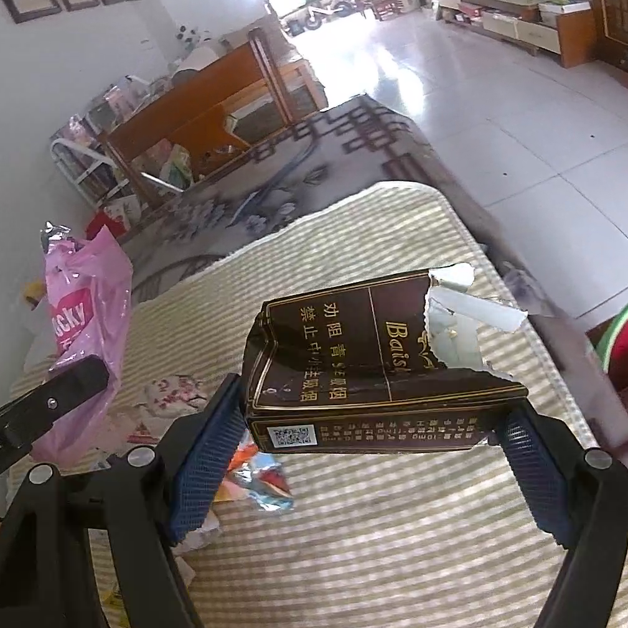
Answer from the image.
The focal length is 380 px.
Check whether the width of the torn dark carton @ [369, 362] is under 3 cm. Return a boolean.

false

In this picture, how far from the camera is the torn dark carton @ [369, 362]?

approximately 4 in

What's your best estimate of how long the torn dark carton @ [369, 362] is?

approximately 3 in

